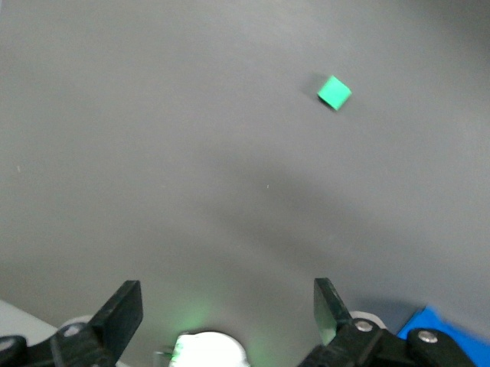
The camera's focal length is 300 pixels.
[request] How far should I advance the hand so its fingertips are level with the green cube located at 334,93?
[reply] 33.9 centimeters
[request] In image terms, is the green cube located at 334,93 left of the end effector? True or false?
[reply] false
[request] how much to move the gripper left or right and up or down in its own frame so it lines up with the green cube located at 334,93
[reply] right by 15.2 centimeters, then up by 18.6 centimeters
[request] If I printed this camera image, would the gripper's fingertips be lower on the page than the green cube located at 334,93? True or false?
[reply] true
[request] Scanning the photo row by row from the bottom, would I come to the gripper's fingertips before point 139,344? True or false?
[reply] false
